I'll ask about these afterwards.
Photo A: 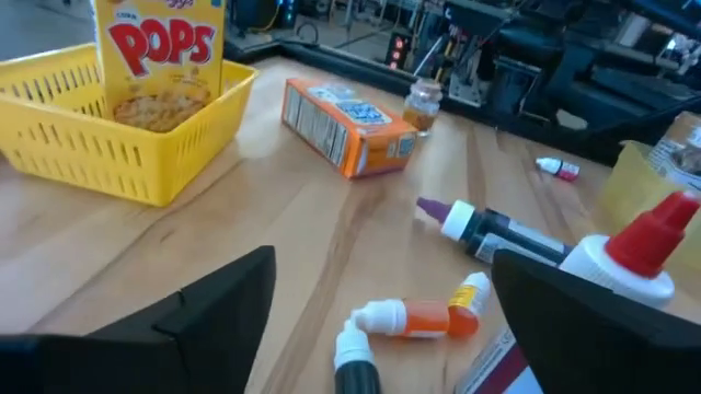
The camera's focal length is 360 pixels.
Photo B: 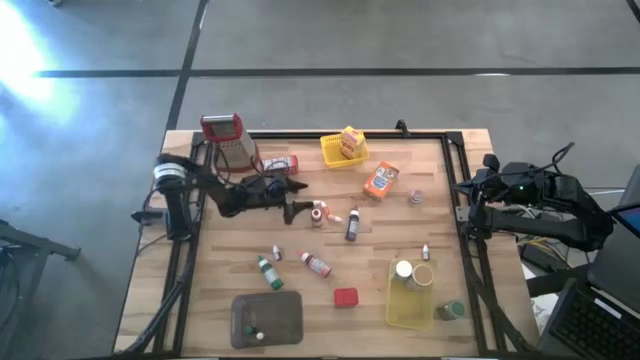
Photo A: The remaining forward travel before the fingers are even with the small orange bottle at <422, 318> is 4.8 centimetres.
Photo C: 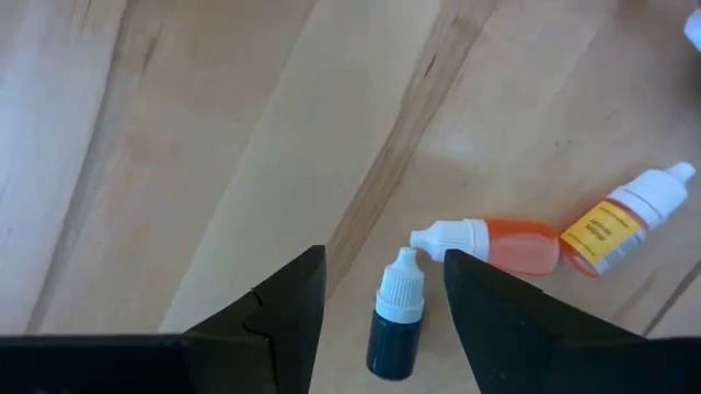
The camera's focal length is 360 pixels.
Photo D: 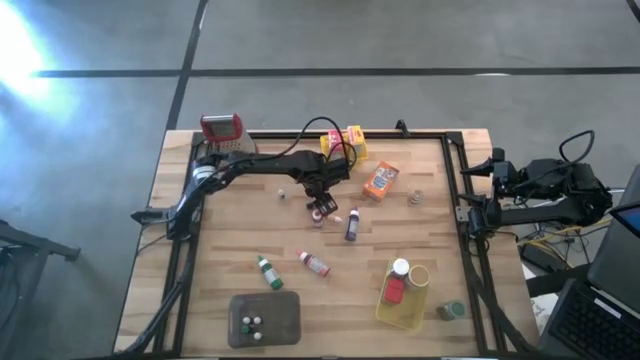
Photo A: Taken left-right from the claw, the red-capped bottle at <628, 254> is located 7.1 centimetres right.
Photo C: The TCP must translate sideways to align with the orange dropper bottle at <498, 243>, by 3.8 centimetres right.
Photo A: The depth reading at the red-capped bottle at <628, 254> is 10.3 centimetres.
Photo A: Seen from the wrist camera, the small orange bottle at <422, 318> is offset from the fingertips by 2.4 centimetres right.
